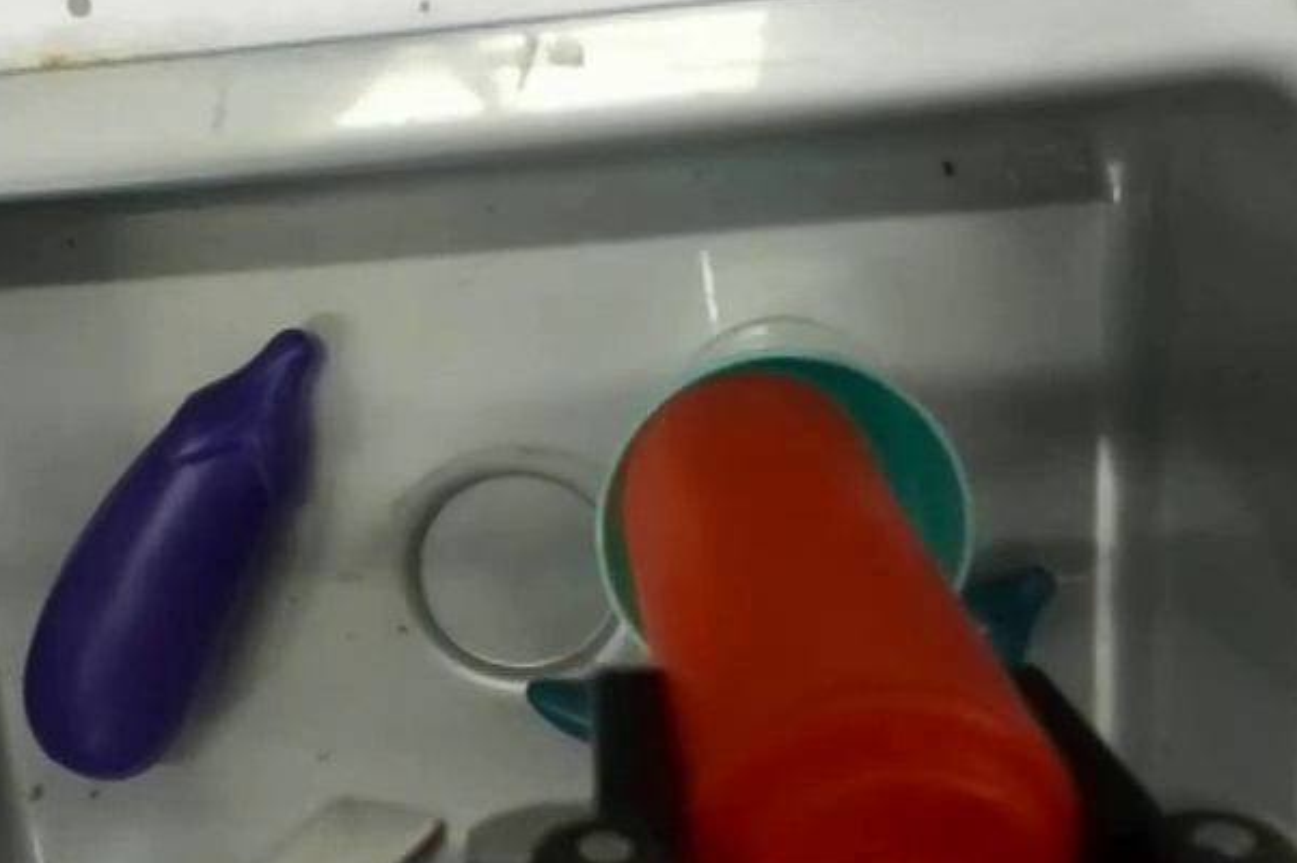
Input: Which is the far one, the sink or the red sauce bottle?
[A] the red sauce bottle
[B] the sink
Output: [B] the sink
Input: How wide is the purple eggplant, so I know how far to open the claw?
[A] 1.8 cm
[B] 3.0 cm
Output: [B] 3.0 cm
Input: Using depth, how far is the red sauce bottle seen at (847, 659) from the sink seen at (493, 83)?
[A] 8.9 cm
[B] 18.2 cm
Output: [A] 8.9 cm
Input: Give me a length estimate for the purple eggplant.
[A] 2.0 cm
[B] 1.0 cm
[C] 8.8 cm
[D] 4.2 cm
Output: [C] 8.8 cm
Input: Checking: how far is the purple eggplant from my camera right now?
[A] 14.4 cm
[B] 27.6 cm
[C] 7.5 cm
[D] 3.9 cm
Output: [B] 27.6 cm
